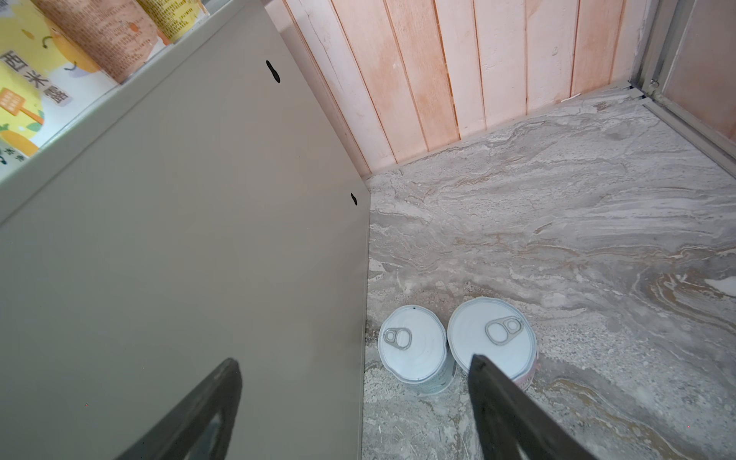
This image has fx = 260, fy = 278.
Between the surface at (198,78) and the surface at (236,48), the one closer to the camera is the surface at (198,78).
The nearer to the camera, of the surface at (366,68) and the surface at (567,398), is the surface at (567,398).
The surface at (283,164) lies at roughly 28.2 centimetres from the camera.
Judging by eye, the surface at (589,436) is 22.3 centimetres from the camera.
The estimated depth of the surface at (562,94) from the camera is 46.1 centimetres.
